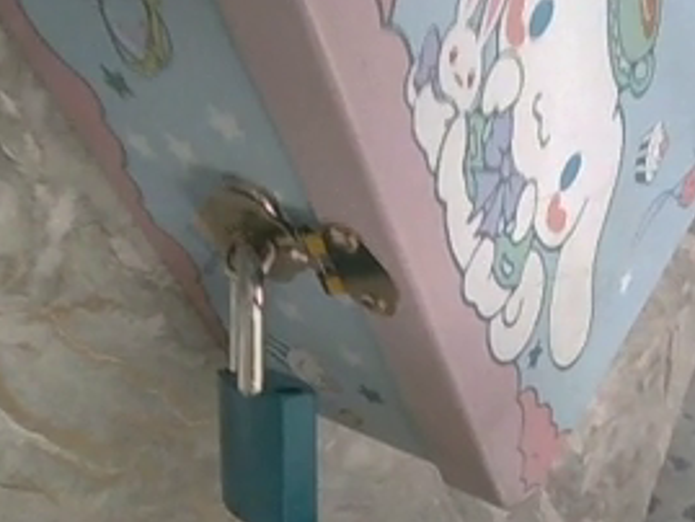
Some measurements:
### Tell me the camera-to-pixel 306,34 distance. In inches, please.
4.9 inches

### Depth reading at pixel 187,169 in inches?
6.8 inches

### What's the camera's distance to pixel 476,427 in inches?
7.4 inches

